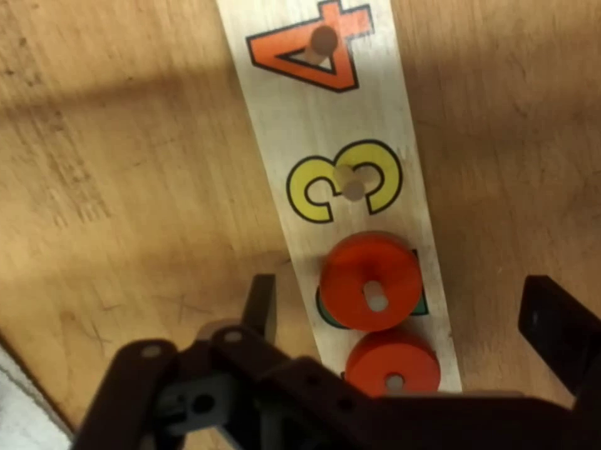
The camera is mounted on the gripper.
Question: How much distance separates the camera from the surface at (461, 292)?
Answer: 18.8 centimetres.

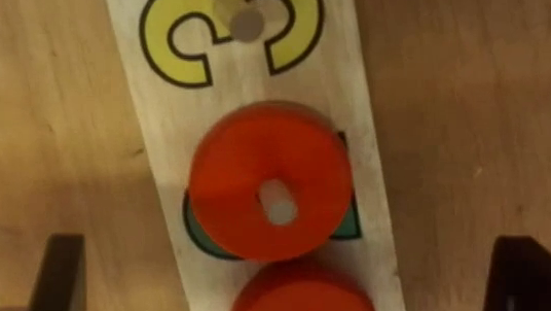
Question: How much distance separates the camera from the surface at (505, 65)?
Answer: 19.5 centimetres.

